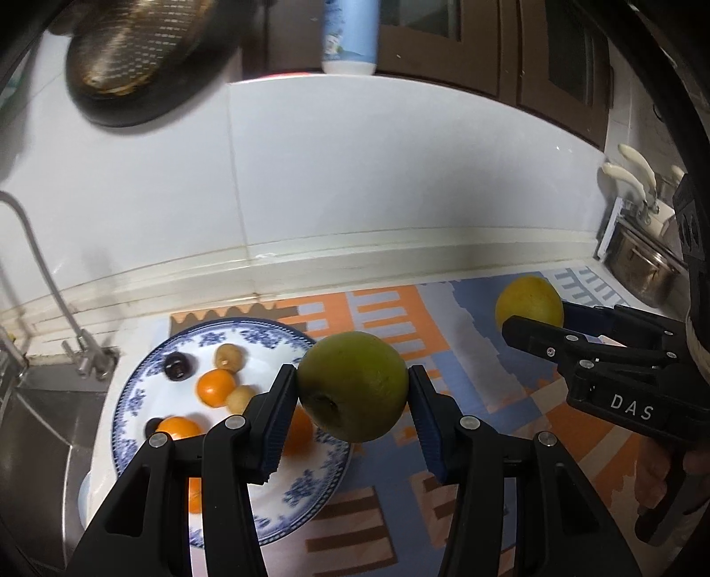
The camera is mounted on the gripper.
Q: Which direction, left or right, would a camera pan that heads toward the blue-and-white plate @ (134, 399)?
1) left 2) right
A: 1)
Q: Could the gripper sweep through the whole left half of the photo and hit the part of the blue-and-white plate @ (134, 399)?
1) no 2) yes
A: 2)
